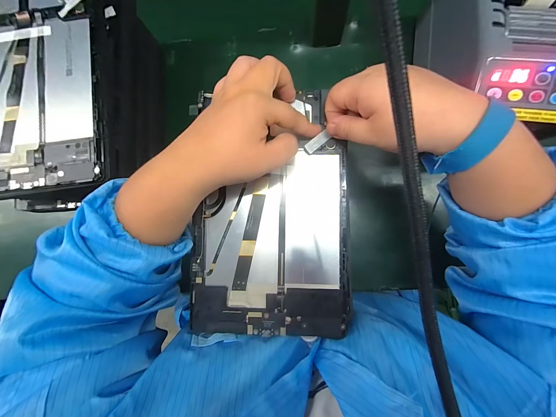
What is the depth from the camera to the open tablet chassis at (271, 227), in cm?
24.0
